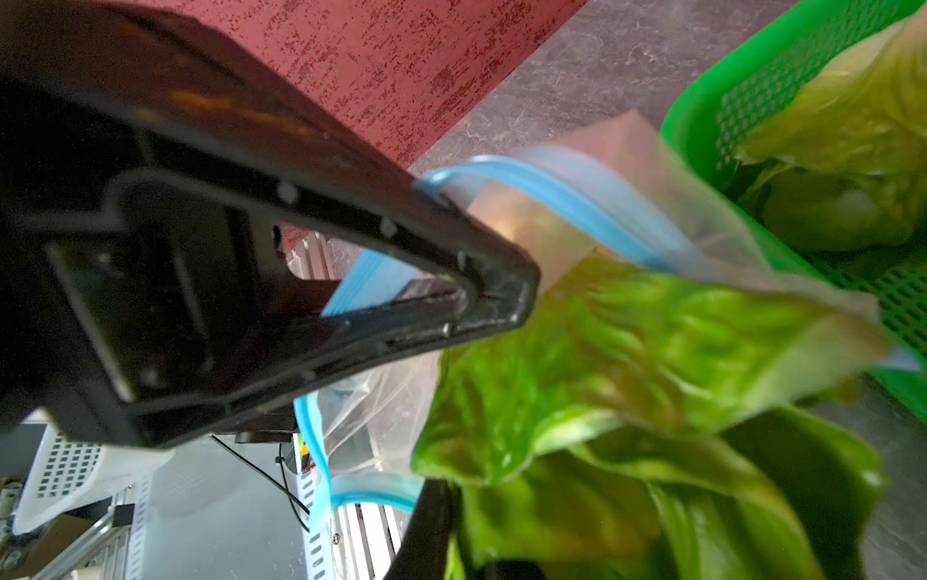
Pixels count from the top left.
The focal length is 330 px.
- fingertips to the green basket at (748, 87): 32.4 cm.
